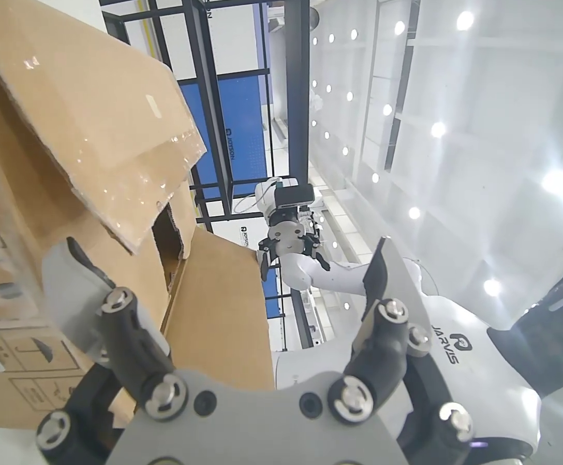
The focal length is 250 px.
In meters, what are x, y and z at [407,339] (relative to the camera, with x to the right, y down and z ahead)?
(0.039, 0.033, 0.079)

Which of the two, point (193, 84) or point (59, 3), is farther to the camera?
point (193, 84)

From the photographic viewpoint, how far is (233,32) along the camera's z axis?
2.34 meters

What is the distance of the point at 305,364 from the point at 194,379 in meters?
0.52

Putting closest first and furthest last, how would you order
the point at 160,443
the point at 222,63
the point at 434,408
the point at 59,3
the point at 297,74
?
the point at 160,443 < the point at 434,408 < the point at 59,3 < the point at 297,74 < the point at 222,63

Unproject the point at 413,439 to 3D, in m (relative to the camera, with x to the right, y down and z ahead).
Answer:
(0.037, 0.057, 0.068)

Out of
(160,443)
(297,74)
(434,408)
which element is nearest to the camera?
(160,443)

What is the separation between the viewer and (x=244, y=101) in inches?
107.84

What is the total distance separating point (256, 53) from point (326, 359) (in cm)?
291.9

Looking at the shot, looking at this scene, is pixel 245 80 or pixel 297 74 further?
pixel 245 80

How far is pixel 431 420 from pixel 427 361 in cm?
1.8

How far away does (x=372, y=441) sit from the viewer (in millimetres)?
53

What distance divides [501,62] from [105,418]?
481.7 cm

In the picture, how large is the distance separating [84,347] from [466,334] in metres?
0.55

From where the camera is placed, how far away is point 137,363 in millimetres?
66

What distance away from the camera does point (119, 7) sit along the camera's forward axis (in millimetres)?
1707

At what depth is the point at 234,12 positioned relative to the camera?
2239 millimetres

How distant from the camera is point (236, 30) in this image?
2326 millimetres

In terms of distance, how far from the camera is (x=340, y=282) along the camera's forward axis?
734 millimetres

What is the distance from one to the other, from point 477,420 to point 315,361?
271 mm

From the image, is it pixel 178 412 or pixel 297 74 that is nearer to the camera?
pixel 178 412

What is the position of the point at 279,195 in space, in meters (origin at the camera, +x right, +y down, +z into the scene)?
(-0.003, -0.063, 0.425)

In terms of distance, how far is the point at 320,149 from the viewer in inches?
262.72
